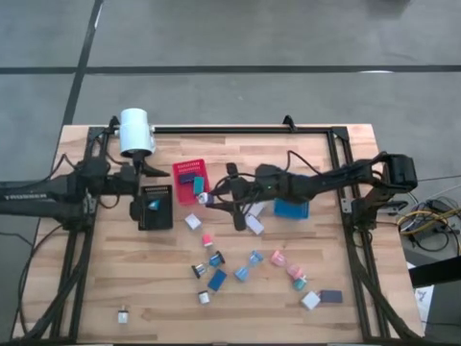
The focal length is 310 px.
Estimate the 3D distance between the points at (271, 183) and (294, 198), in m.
0.10
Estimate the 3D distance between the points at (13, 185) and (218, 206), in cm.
51.3
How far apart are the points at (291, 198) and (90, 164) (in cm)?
50.7
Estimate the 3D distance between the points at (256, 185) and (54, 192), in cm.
52.1
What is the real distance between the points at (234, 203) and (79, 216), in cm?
46.4
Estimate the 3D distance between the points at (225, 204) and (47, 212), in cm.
50.2
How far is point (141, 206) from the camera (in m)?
0.79
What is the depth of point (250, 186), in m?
0.83
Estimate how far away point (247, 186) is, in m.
0.82
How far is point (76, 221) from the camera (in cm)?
90.8
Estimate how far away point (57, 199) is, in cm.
78.0
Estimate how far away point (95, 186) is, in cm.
76.2
